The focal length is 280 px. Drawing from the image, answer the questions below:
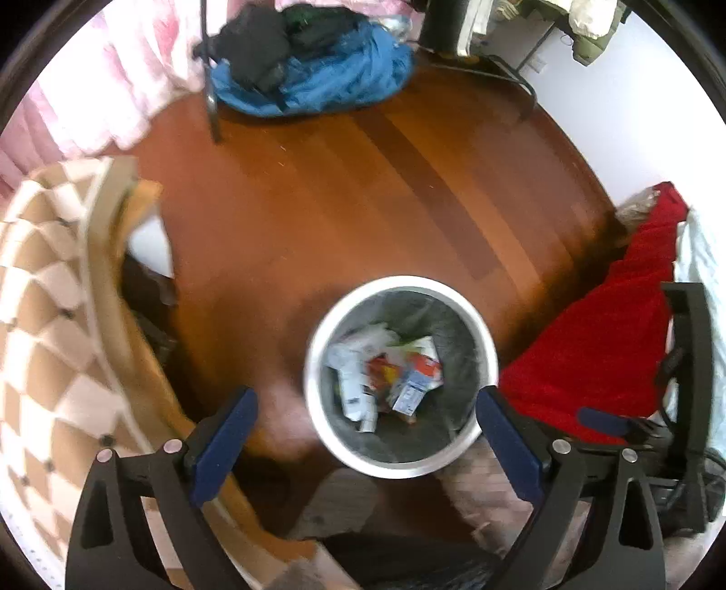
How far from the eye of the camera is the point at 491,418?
0.096 m

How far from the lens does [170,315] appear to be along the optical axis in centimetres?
49.2

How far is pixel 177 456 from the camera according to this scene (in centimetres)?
6.1

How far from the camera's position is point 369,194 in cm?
65.1

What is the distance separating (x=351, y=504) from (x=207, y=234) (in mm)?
645

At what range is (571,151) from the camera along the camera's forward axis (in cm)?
97.7

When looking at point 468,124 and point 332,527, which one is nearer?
point 332,527

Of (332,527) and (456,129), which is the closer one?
(332,527)

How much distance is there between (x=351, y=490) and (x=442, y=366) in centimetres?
30.1

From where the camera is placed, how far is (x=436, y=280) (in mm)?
645

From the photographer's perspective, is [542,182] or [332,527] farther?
[542,182]

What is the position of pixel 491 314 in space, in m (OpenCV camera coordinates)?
(0.325, 0.016, 0.665)

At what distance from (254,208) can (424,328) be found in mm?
460

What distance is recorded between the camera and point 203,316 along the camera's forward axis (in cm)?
51.0

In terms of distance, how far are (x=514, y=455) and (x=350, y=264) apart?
555mm

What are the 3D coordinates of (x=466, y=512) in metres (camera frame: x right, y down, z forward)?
(0.136, 0.275, 0.282)

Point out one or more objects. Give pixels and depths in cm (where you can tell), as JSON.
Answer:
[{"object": "checkered bedspread", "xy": [41, 291]}, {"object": "bin", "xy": [395, 463], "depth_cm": 29.6}]

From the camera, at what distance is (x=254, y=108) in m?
0.538
